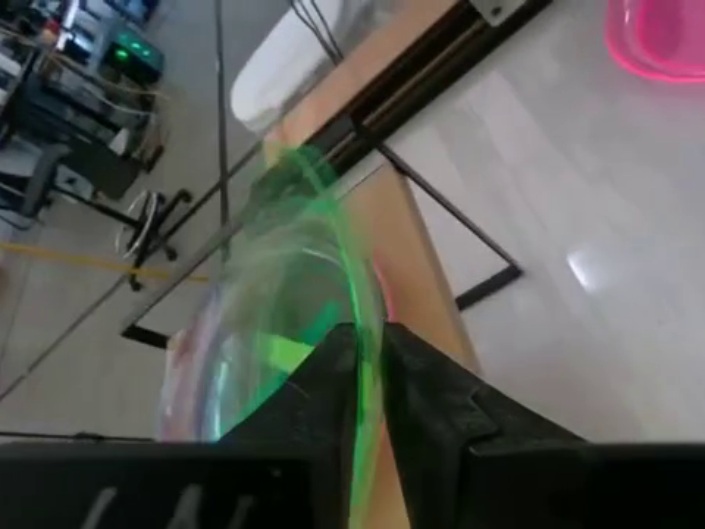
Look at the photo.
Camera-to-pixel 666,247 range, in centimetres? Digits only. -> 28
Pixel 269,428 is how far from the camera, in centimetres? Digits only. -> 6
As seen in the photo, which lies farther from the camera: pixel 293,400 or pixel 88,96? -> pixel 88,96
